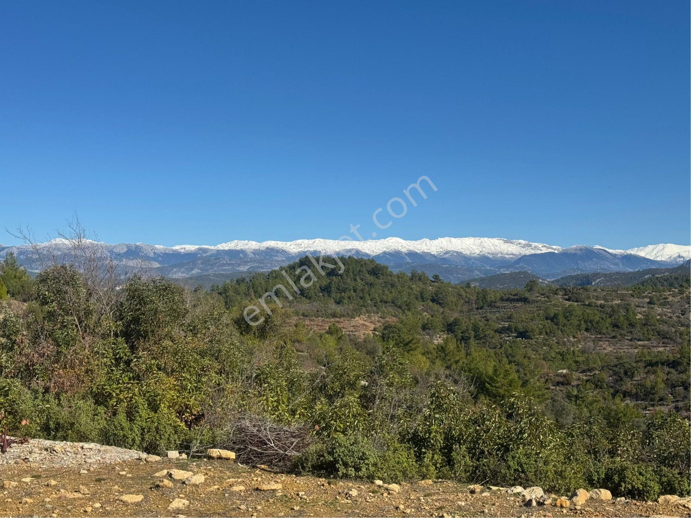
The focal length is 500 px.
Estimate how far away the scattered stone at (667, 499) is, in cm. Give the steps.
Edge pixels: (657, 499), (679, 499)
True size ≈ 40.2 cm
Size in pixels = 679 − 657 = 22 px
Distance = focal length × true size / size in pixels = 500 × 40.2 / 22 = 913.6 cm
